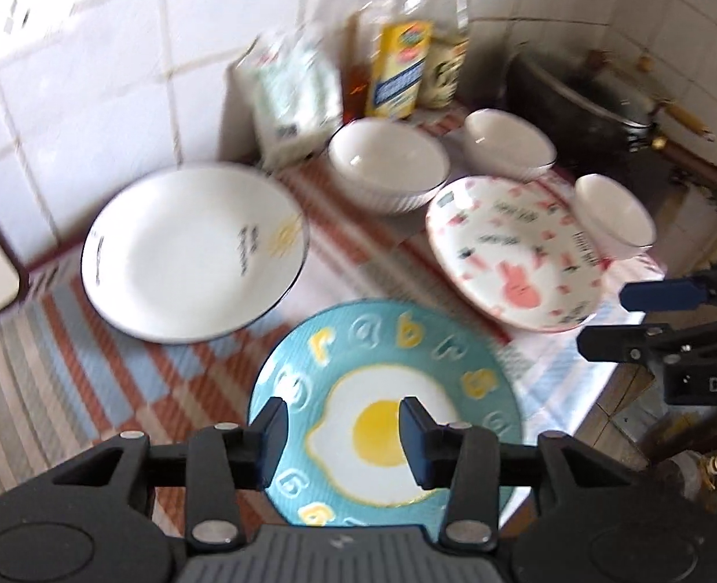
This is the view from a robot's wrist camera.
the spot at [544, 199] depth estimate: 45.6 centimetres
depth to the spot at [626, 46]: 89.6 centimetres
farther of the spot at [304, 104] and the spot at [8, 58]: the spot at [304, 104]
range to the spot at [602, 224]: 40.6 centimetres
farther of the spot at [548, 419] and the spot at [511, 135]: the spot at [511, 135]
